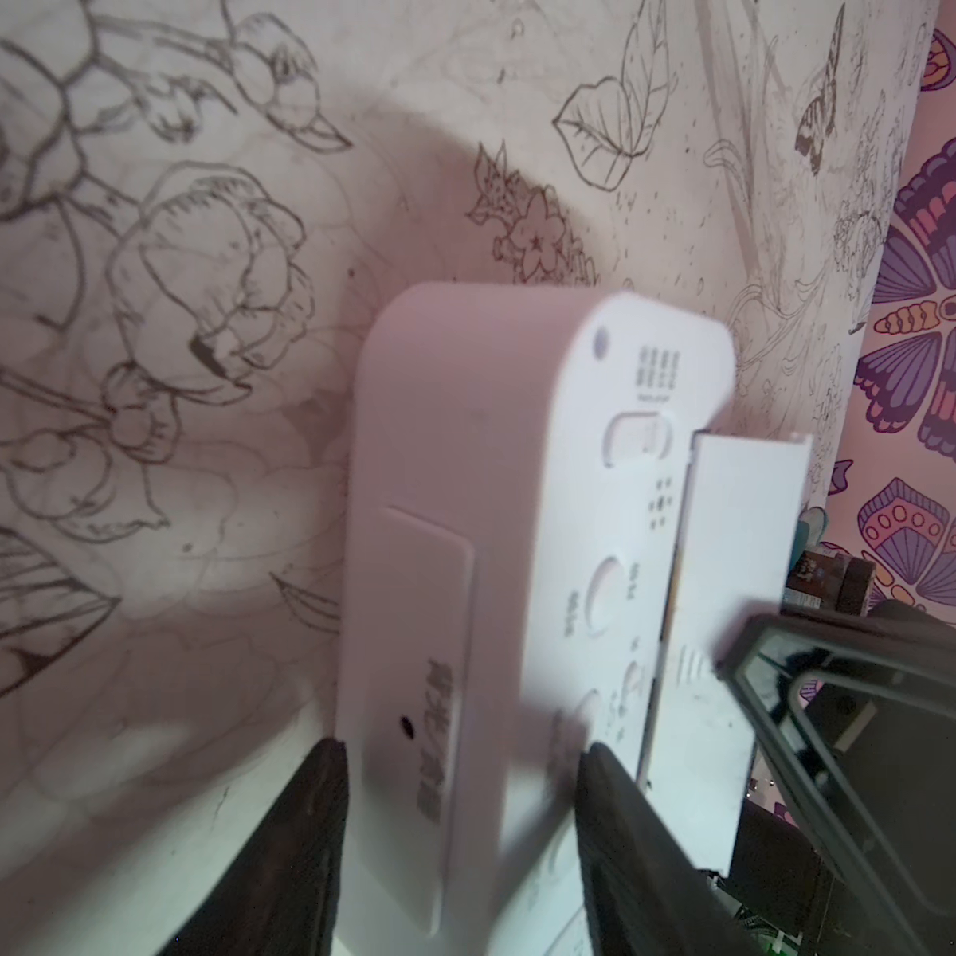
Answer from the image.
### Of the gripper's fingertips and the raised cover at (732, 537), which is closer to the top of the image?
the raised cover at (732, 537)

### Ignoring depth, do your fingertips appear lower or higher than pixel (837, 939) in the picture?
higher

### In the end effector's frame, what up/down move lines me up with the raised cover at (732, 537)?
23 millimetres up

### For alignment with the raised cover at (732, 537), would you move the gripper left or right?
right

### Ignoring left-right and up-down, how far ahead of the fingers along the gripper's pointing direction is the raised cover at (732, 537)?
35 millimetres

